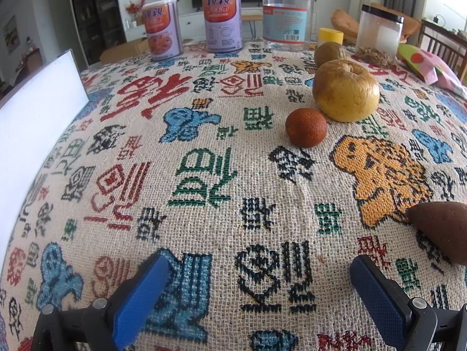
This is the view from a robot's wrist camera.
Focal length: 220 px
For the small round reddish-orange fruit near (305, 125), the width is 3.2 cm.
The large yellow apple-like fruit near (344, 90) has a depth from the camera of 15.4 cm.
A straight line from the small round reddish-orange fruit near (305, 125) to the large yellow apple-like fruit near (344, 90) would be 5.1 cm long.
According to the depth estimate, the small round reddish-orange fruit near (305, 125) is 14.9 cm from the camera.
